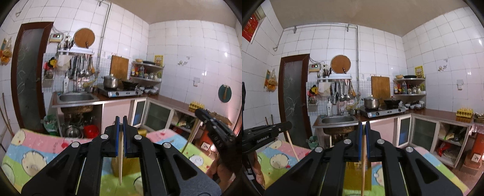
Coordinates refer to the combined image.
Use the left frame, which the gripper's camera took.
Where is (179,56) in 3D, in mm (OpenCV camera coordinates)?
(1256, -854, 1584)

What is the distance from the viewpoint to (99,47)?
1.438 m

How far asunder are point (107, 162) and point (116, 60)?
169.4 cm

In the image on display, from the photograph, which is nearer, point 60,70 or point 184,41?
point 60,70

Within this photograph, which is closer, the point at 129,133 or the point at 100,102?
the point at 129,133

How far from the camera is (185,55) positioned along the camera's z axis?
1479 millimetres

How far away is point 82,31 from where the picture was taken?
1143mm

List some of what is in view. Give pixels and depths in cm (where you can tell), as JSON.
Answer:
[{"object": "pale wooden chopstick", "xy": [120, 158]}, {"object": "steel sink", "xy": [76, 97], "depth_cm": 108.9}, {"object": "yellow-olive box", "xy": [130, 165], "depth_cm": 24.0}, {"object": "steel pot", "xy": [110, 81], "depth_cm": 133.7}, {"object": "stove", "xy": [121, 92], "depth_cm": 136.0}]

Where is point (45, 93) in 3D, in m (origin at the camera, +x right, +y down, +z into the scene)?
(-1.141, -0.042, 1.080)

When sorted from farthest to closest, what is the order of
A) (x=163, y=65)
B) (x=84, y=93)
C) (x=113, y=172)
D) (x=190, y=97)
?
1. (x=163, y=65)
2. (x=190, y=97)
3. (x=84, y=93)
4. (x=113, y=172)

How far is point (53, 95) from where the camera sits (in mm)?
1005

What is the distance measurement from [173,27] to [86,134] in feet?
9.294

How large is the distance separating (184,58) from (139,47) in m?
1.110

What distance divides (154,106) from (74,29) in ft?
6.165

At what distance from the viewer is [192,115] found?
1040 millimetres

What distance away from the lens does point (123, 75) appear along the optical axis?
1915mm

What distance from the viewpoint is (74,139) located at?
0.398 metres

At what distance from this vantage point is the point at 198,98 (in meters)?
1.358
